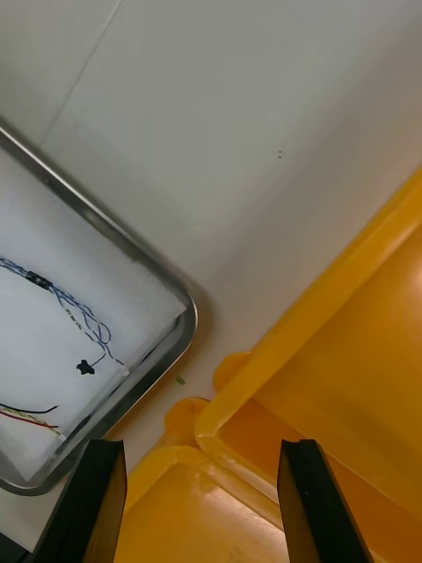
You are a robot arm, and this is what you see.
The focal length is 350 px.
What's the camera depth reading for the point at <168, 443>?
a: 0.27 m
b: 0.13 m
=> a
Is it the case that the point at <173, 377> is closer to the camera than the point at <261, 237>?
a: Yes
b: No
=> b
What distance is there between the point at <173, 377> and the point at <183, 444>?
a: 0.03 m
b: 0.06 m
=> b
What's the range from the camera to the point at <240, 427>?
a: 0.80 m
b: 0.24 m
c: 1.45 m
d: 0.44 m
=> b
